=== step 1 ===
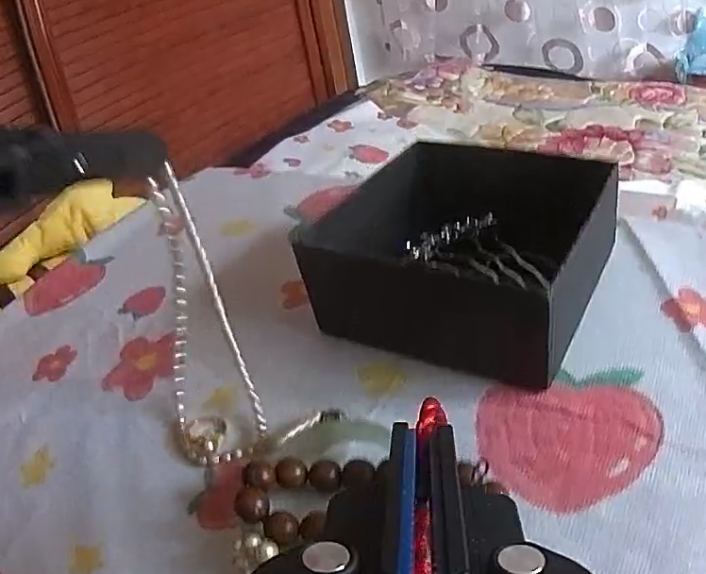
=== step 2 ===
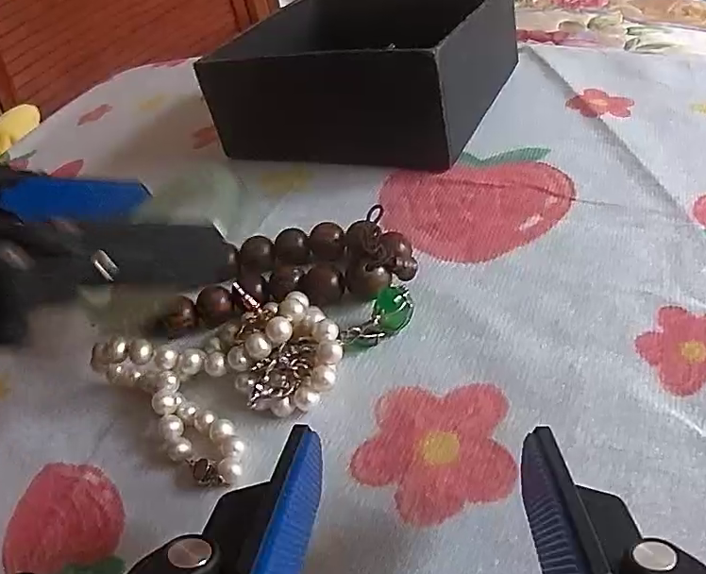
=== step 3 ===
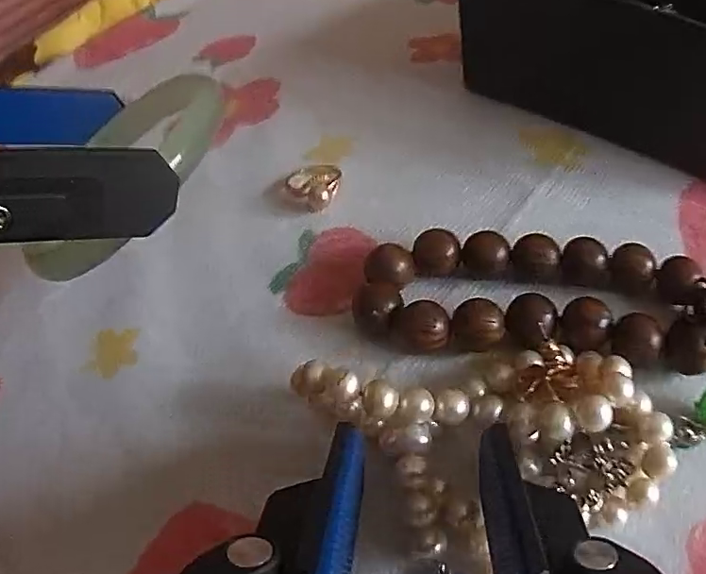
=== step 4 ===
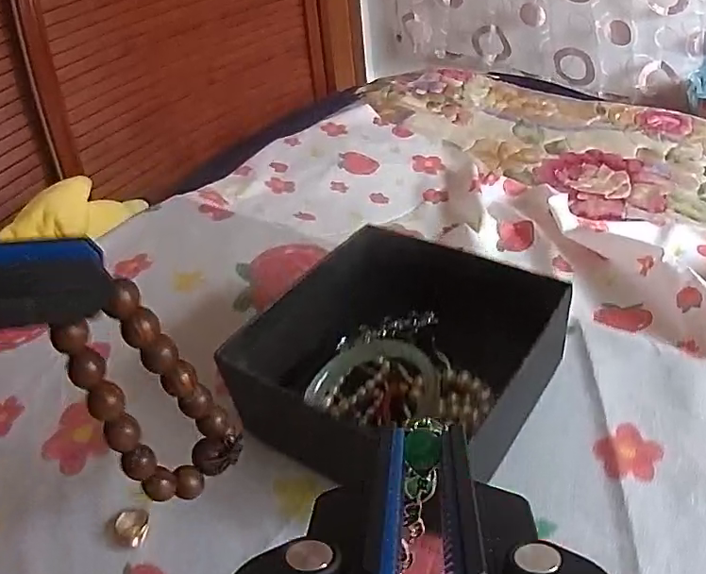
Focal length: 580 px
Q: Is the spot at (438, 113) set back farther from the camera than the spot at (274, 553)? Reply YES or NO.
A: YES
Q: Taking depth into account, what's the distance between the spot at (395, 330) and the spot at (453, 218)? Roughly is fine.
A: 25 inches
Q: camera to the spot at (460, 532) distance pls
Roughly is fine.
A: 3 inches
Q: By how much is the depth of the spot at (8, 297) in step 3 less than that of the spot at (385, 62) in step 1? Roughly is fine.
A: 85 inches
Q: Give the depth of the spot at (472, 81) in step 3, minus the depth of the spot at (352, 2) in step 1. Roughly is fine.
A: -80 inches
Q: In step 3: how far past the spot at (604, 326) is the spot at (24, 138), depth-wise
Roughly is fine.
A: 1 inch
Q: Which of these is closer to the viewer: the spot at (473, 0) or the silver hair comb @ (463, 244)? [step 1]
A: The silver hair comb @ (463, 244)
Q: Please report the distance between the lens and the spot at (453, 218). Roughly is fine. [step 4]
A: 37 inches
